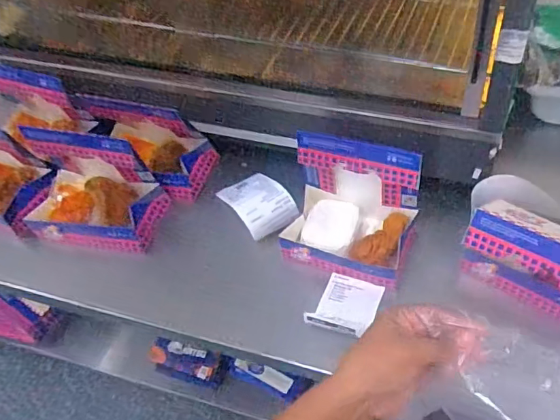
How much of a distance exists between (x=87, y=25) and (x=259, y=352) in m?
0.78

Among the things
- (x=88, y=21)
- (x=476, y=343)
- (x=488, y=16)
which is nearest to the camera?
(x=476, y=343)

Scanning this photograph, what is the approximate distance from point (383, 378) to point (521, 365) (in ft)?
1.24

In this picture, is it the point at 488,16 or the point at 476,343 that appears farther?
the point at 488,16

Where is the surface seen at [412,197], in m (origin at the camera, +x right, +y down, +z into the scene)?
(0.188, -0.017, 0.682)

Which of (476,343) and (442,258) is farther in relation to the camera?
(442,258)

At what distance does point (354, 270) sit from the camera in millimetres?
693

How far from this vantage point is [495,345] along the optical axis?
2.234 feet

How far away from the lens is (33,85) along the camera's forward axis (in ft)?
2.96

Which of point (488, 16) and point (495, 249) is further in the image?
point (495, 249)

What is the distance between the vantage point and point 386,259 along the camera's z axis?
665 millimetres

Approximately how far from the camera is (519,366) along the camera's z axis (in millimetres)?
656

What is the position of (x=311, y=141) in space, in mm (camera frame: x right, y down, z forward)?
(48, -92, 681)

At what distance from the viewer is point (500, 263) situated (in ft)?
1.99

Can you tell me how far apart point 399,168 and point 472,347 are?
32.3cm

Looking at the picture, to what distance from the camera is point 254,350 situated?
47.64 inches

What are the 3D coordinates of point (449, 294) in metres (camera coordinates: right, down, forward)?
(0.277, 0.137, 0.776)

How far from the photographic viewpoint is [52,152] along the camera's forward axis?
826 mm

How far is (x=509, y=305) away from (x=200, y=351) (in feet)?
2.66

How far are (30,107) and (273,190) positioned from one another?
0.50 meters

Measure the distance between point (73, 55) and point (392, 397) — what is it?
0.79 metres

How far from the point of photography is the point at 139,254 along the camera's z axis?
968 mm

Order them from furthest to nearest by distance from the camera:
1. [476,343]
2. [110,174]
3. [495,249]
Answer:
1. [110,174]
2. [495,249]
3. [476,343]
